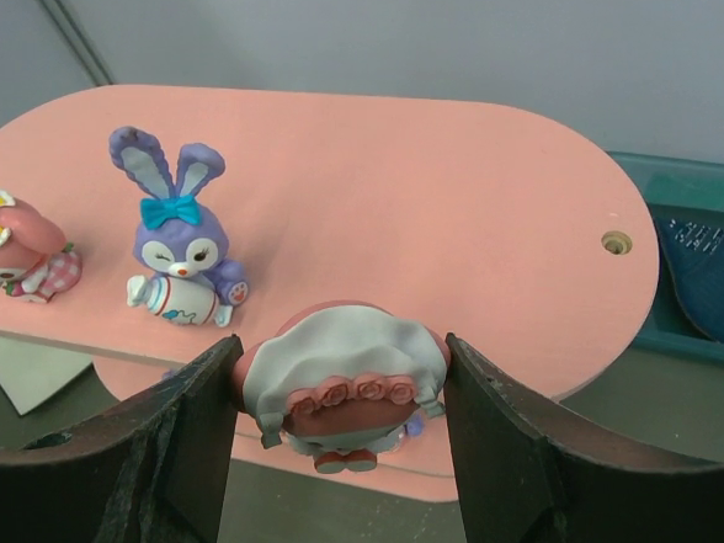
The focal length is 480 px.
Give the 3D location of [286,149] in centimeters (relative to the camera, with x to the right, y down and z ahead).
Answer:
(-4.3, -6.9, 27.5)

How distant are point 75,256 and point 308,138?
5.48 inches

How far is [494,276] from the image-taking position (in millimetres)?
222

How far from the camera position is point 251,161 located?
0.894 ft

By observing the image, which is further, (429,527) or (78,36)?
(78,36)

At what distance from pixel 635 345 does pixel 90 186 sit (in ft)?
1.841

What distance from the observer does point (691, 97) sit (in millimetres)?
573

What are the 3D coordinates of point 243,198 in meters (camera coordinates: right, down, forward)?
(-0.064, -0.039, 0.259)

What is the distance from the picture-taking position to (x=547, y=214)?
0.237m

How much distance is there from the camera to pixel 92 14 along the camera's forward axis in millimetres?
767

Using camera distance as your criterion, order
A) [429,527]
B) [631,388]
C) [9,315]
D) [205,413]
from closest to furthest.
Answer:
[205,413] < [9,315] < [429,527] < [631,388]

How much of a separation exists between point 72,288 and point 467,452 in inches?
8.44

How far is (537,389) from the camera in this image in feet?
0.634

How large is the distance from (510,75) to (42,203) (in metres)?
0.558

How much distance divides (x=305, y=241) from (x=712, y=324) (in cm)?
53.7

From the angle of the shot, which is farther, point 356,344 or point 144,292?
point 144,292

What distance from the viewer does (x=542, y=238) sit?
0.230 metres

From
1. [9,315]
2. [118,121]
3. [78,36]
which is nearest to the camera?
[9,315]

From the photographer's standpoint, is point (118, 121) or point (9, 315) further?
point (118, 121)

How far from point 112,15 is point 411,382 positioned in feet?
2.855

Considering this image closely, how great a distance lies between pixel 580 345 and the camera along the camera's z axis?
0.201 meters

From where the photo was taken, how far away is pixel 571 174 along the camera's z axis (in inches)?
9.80

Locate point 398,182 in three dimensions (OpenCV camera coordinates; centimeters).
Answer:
(1.9, -4.7, 25.5)
